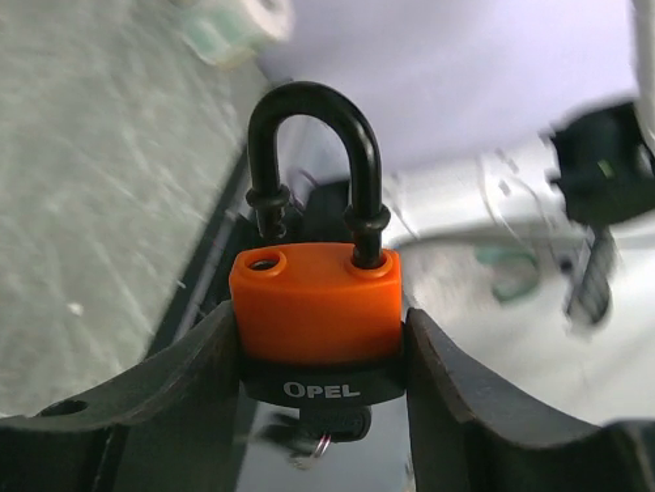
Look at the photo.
Question: Work out how far pixel [361, 29] is from the camera's viewpoint. Measure in centimetres. Digits only.
Answer: 68.7

Question: Tell which is farther away: pixel [441, 317] or pixel [399, 11].
Answer: pixel [441, 317]

Question: How much is the distance from pixel [441, 317] to pixel [361, 29], in centimetres? Digits only.
Answer: 56.3

Question: Pixel [93, 50] is how far from the camera, in centimetres? Digits only.
Answer: 46.9

Question: Is pixel [650, 17] more than 70 cm from where the picture was taken? Answer yes or no.
Answer: no

Question: Which is farther from the spot the photo was taken from, pixel [110, 350] or pixel [530, 372]?
Answer: pixel [530, 372]

Question: How far apart, point to point, are pixel [399, 11] and pixel [93, 50], in centimetres? Digits only.
Answer: 38.0

